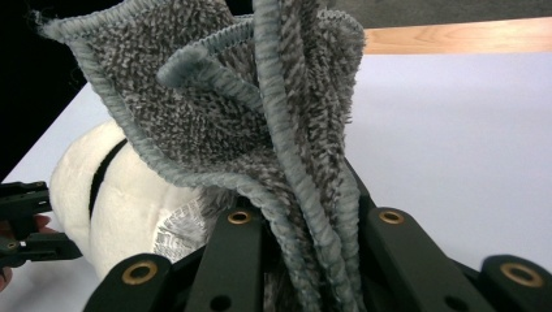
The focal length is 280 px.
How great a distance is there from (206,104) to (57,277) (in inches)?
14.09

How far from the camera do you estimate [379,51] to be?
0.33m

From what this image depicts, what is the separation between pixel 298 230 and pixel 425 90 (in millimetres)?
238

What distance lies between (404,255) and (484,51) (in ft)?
1.01

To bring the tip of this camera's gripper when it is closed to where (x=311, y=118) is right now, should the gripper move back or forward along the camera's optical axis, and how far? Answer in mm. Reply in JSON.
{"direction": "back", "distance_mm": 33}

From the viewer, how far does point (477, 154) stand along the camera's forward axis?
0.691 feet

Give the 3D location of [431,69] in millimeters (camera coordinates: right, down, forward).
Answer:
(147, -81, 265)

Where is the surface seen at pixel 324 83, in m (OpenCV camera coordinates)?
(0.014, -0.021, 0.081)

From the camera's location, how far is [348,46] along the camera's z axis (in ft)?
0.29

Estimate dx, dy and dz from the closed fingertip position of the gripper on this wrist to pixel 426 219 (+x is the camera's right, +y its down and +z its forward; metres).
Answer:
(0.099, 0.039, 0.089)

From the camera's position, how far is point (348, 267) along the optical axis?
0.237 feet

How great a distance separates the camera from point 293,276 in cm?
7.0

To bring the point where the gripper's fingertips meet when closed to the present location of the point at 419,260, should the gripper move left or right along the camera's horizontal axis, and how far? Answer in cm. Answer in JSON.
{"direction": "right", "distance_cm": 2.1}

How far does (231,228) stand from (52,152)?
533mm

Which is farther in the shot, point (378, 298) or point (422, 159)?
point (422, 159)

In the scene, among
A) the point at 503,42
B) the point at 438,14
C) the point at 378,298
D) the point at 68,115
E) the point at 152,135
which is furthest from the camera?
the point at 438,14

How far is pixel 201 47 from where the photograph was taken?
0.261 feet

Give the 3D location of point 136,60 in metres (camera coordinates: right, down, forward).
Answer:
(-0.043, -0.029, 0.087)

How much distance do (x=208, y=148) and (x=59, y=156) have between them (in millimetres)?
489

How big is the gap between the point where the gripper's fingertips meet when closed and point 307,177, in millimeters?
39

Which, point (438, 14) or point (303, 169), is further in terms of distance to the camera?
point (438, 14)

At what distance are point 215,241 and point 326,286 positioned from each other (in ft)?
0.10

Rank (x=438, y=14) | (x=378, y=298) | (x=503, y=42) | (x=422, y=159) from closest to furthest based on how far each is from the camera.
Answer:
(x=378, y=298) < (x=422, y=159) < (x=503, y=42) < (x=438, y=14)

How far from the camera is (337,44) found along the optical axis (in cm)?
8.5

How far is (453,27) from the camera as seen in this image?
1.006 feet

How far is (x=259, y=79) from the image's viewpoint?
73 mm

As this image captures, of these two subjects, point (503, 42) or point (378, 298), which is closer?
point (378, 298)
